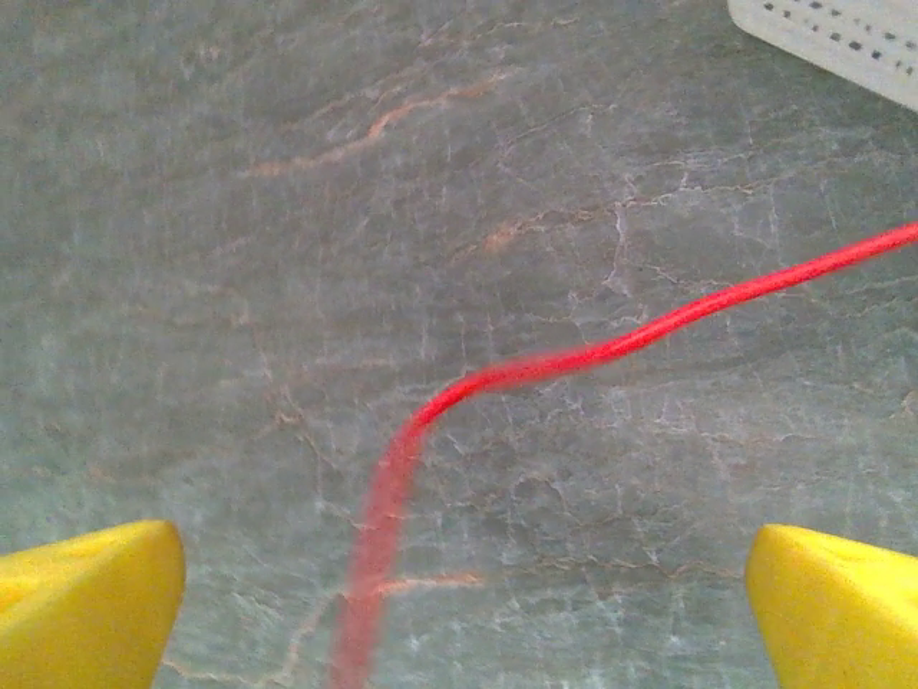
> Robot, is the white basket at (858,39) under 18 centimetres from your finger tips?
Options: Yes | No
No
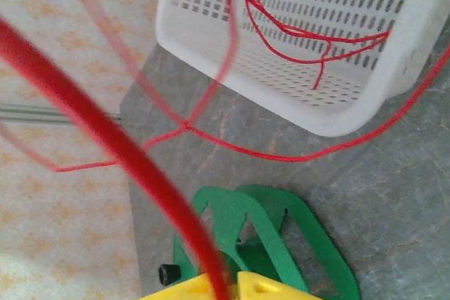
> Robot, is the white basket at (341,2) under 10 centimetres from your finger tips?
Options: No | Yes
No
